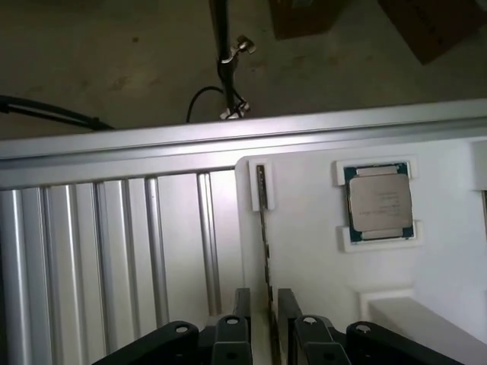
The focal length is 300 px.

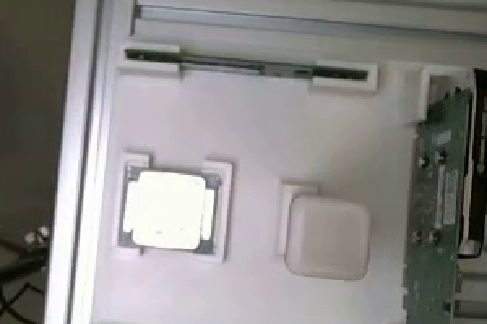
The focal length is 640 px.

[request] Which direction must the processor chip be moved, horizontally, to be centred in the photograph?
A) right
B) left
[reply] A
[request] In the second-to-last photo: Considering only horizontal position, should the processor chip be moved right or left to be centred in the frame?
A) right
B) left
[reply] B
